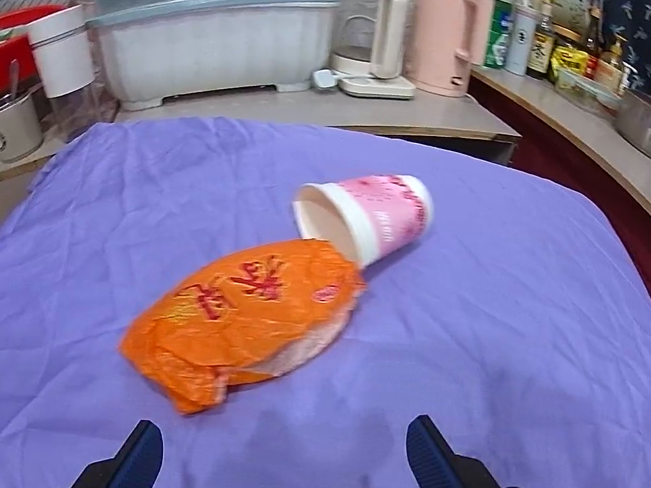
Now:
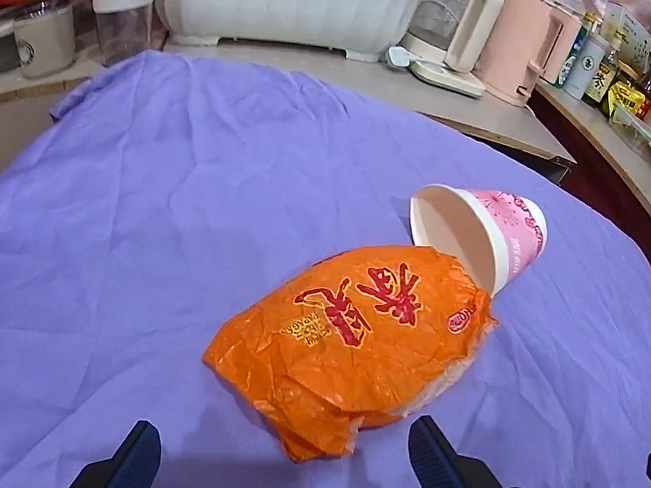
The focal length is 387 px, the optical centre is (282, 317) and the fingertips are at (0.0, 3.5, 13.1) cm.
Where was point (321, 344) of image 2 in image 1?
[188, 322]
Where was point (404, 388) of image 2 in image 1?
[261, 347]
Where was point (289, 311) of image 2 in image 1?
[169, 303]
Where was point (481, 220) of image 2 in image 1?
[339, 203]
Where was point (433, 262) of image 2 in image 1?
[304, 249]
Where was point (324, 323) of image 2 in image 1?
[193, 307]
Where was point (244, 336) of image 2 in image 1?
[138, 326]
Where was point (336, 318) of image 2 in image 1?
[203, 303]
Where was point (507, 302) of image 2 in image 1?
[403, 273]
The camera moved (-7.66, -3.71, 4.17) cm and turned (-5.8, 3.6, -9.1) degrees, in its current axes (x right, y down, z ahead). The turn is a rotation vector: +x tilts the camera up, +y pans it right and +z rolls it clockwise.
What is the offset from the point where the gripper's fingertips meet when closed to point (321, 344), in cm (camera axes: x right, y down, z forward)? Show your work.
In image 1: (188, 322)
Lens distortion: small
Corrected for the turn = (188, 322) rotated by (5.8, -3.6, 9.1) degrees = (165, 265)
Disparity in x = 165 − 321 = -156 px
Pixels from centre = 165 − 282 = -117 px
Depth = (focal length × move right − pixels from centre × move ahead) / disparity = (387 × (-7.66) − (-117) × 4.17) / (-156) = (-2964.42 − (-487.89)) / (-156) = -2476.53 / (-156) = 15.9 cm
Right of the camera = (x − centre x) × depth / focal length = (321 − 282) × 15.9 / 387 = 1.6 cm
Down from the camera = (y − centre y) × depth / focal length = (344 − 317) × 15.9 / 387 = 1.1 cm
Offset = (right, down, depth) − fingertips = (1.6, 1.1, 15.9) − (0.0, 3.5, 13.1) = (1.6, -2.4, 2.8) cm
If I closed now, would that point be between the fingertips? no
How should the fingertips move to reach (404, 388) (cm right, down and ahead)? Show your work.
In image 1: (261, 347)
Lens distortion: small
Corrected for the turn = (261, 347) rotated by (5.8, -3.6, 9.1) degrees = (235, 302)
Disparity in x = 235 − 404 = -169 px
Pixels from centre = 235 − 282 = -47 px
Depth = (focal length × move right − pixels from centre × move ahead) / disparity = (387 × (-7.66) − (-47) × 4.17) / (-169) = (-2964.42 − (-195.99)) / (-169) = -2768.43 / (-169) = 16.4 cm
Right of the camera ≈ 5.4 cm
Down from the camera ≈ 3.1 cm
Offset = (right, down, depth) − fingertips = (5.4, 3.1, 16.4) − (0.0, 3.5, 13.1) = (5.4, -0.4, 3.3) cm
If I closed now, would that point be between the fingertips? no
